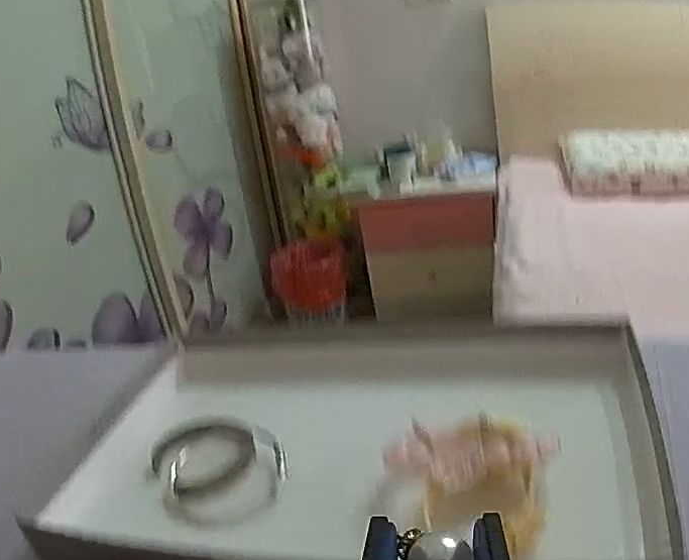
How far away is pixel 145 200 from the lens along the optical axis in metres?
1.64

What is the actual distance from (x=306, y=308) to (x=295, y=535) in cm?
180.8

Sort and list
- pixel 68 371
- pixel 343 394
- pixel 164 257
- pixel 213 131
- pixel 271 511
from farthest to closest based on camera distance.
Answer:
pixel 213 131 → pixel 164 257 → pixel 68 371 → pixel 343 394 → pixel 271 511

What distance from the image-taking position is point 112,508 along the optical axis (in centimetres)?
33.8

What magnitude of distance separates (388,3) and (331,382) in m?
2.00

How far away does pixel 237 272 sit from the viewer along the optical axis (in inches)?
85.25

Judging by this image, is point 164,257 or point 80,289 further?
point 164,257

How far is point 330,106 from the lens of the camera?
7.076ft

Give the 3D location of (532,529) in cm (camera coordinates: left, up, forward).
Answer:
(-8.0, -10.7, 24.5)

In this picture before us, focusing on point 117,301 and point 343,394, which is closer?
point 343,394

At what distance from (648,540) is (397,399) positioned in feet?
0.63

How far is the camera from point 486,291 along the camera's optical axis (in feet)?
6.68

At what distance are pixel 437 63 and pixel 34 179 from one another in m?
1.44

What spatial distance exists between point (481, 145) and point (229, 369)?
1.93 meters

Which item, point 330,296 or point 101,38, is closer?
point 101,38

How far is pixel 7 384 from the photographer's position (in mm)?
541

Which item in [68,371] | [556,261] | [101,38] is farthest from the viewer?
[101,38]

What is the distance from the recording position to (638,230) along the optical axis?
1408 mm

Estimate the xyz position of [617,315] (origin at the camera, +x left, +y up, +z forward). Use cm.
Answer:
(-49.6, -5.5, 106.1)

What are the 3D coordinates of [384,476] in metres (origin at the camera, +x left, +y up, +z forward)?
(-0.021, -0.105, 0.322)

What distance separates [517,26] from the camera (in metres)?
1.97

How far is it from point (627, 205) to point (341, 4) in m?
1.26

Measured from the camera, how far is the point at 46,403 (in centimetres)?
48.7
